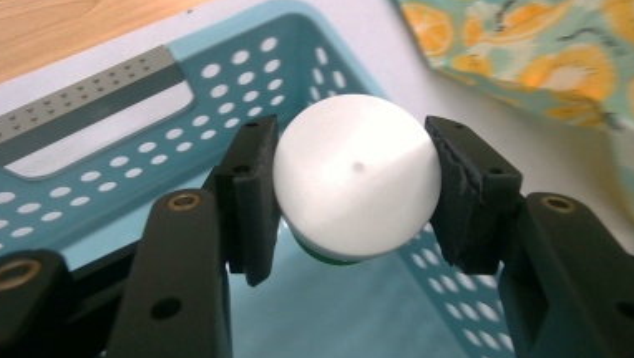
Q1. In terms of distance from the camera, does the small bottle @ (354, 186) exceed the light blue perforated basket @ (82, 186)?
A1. No.

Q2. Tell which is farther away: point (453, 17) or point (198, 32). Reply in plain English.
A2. Seen from the camera, of point (453, 17) and point (198, 32) the further one is point (453, 17).

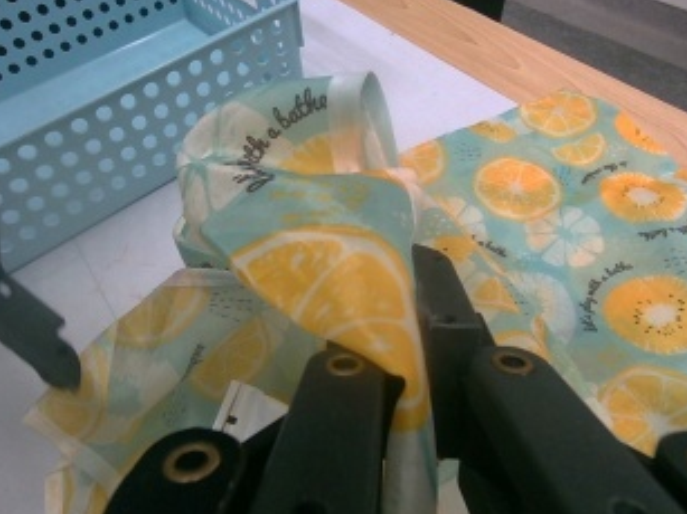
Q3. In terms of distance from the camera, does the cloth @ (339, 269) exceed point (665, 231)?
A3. No.

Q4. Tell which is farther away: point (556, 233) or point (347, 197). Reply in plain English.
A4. Seen from the camera, of point (556, 233) and point (347, 197) the further one is point (556, 233).

